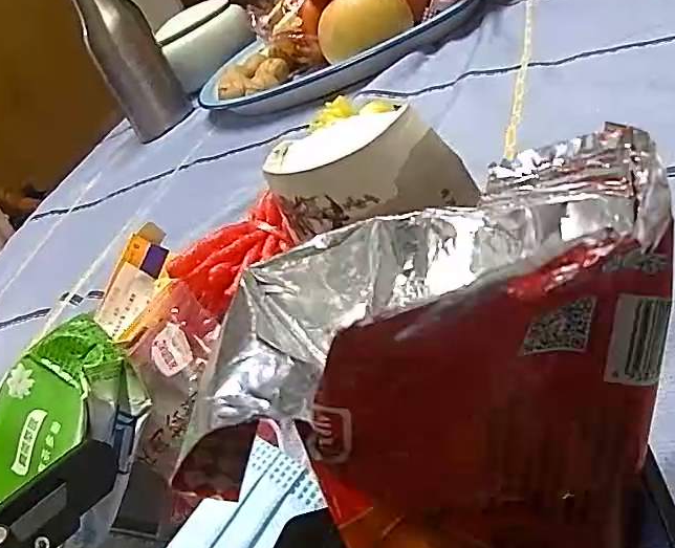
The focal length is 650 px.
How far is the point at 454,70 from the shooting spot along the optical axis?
1.442ft

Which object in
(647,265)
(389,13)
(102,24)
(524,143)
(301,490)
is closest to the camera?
(647,265)

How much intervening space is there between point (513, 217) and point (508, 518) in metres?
0.044

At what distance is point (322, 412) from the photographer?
3.19 inches

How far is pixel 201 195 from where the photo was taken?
46.8 centimetres

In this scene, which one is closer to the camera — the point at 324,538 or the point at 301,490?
the point at 324,538

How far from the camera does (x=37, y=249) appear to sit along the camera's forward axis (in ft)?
1.912

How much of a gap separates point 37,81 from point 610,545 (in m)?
2.491

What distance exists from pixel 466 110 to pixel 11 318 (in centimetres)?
38.7

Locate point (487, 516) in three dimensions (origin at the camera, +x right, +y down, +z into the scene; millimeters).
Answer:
(21, 36, 88)

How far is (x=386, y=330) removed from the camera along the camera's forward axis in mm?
78

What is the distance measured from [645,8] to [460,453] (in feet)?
1.431

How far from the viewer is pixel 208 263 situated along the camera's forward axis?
0.243 meters

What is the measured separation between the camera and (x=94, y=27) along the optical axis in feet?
2.038

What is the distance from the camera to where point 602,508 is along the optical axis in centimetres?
9.0

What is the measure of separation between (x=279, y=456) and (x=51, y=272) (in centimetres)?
40.9

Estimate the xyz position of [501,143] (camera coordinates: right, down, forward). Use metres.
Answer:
(0.085, -0.070, 0.330)

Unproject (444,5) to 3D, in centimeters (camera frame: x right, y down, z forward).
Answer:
(8.1, -22.9, 51.2)

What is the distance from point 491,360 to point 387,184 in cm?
12.3

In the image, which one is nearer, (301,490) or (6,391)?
(301,490)

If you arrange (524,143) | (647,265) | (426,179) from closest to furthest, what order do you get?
1. (647,265)
2. (426,179)
3. (524,143)

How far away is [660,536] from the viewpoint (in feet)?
0.268

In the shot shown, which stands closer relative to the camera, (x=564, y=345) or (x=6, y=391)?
(x=564, y=345)
